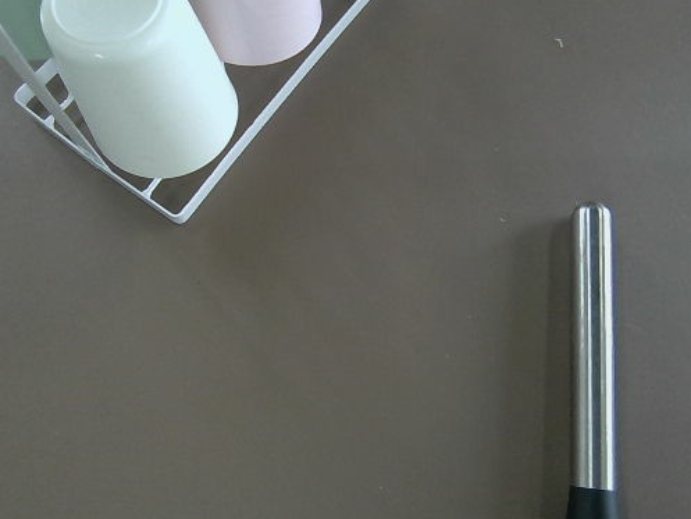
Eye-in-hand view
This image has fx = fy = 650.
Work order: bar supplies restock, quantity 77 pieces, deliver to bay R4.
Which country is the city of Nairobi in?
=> Kenya
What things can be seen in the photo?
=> There are pale cups in a white rack and a silver rod with a black end, on a grey-brown surface.
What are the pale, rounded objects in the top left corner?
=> They look like cups, placed upside down.
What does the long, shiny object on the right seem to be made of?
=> Its shiny part seems to be made of metal, probably steel.
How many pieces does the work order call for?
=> 77 pieces
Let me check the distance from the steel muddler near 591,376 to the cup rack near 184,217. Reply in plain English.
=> The steel muddler near 591,376 and the cup rack near 184,217 are 263 millimetres apart.
